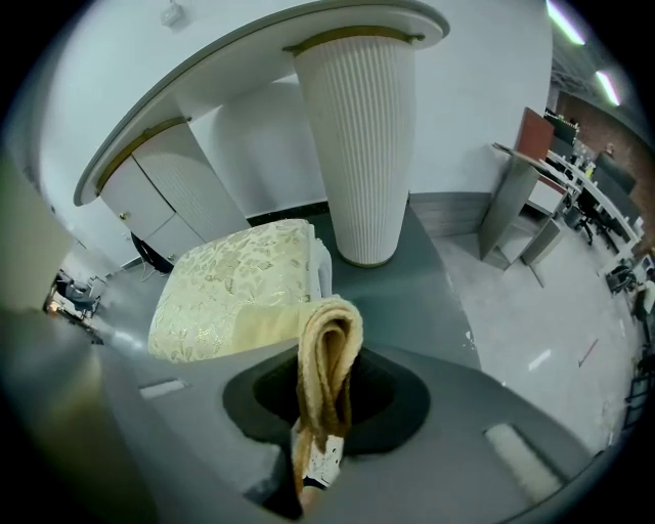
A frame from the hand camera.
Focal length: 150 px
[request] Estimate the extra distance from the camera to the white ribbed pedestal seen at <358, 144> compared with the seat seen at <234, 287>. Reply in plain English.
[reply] Roughly 9.3 cm.
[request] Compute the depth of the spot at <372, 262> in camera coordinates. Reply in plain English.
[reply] About 62.8 cm from the camera.
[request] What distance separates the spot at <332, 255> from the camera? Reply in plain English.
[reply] Somewhere near 74.1 cm.
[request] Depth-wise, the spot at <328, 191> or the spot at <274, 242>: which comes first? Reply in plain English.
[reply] The spot at <274, 242>, I think.
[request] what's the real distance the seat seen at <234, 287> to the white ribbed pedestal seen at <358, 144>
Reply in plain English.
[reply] I get 36.2 cm.
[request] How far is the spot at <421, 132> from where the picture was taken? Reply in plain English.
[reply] I'd say 55.7 cm.
